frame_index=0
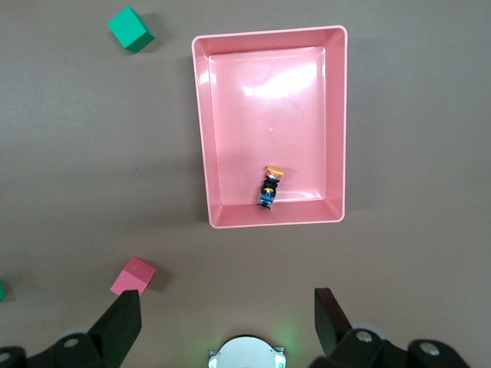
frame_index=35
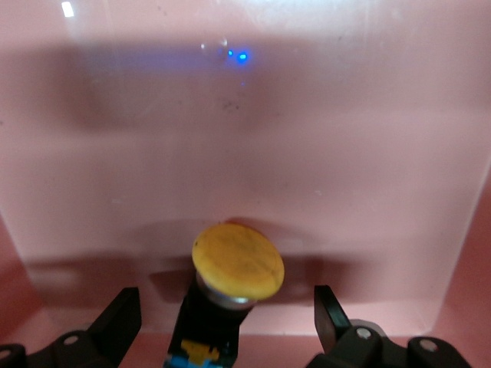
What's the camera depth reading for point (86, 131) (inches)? 4.8
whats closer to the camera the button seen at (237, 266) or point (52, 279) button seen at (237, 266)
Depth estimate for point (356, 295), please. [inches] 6.0
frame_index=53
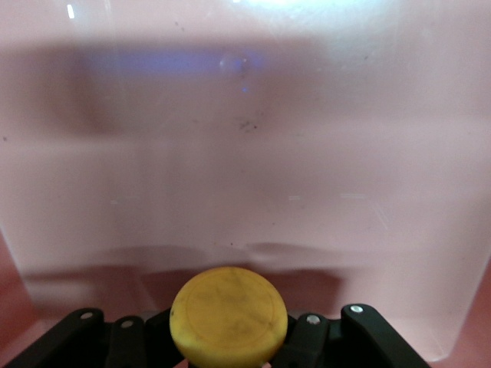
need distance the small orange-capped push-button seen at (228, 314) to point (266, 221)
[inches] 1.7
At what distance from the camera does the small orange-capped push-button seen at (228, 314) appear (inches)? 3.8
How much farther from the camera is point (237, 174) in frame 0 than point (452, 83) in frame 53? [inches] 20.2
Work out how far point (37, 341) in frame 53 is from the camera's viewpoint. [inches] 3.4
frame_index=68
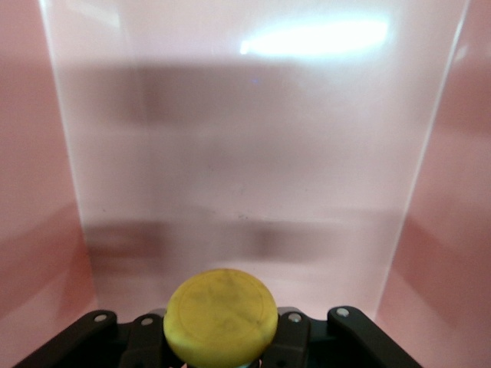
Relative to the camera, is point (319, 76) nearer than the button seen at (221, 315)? No.
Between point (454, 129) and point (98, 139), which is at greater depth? point (98, 139)
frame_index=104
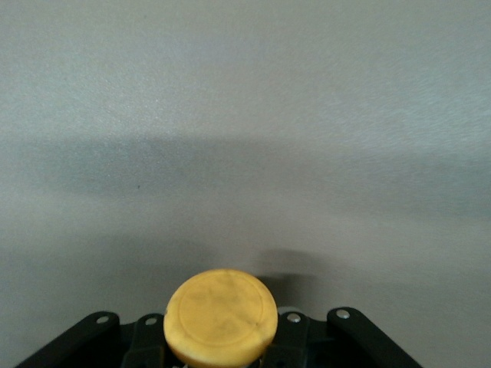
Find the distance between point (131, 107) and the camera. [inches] 6.1
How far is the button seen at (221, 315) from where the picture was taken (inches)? 3.8
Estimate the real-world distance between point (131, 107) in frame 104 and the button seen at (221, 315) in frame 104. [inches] 4.5
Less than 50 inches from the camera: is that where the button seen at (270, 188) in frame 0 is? Yes.
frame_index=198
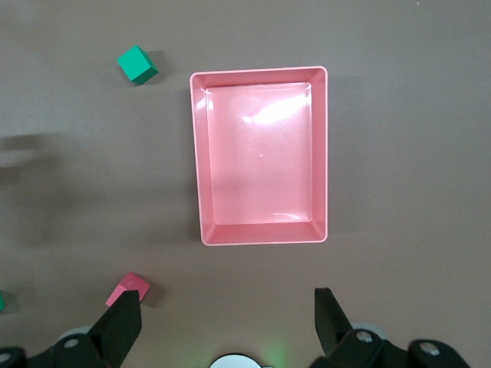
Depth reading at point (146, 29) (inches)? 23.6
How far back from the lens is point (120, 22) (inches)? 23.6
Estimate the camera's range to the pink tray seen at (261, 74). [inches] 21.0
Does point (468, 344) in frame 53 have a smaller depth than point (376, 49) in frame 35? No.
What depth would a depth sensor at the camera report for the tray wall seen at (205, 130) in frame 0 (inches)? 20.3
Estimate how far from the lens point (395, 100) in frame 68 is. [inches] 6.5
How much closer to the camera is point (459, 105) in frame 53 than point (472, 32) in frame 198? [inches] 18.7
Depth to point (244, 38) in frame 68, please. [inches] 6.2
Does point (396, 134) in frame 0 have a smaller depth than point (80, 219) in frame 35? No.
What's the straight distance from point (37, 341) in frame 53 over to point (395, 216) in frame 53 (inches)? 5.2
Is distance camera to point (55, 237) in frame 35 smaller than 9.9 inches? Yes.
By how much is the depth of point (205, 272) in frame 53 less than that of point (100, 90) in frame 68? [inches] 2.5
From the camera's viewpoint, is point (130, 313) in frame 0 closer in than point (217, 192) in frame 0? Yes.
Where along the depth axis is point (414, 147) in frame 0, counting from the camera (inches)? 23.1
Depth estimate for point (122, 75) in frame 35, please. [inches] 4.4
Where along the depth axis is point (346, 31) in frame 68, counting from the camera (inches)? 6.0
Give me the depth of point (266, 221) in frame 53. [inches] 5.0
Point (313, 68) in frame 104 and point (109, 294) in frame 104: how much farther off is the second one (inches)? 1.1
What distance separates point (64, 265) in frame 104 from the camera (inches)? 6.8
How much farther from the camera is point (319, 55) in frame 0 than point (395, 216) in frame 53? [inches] 16.8
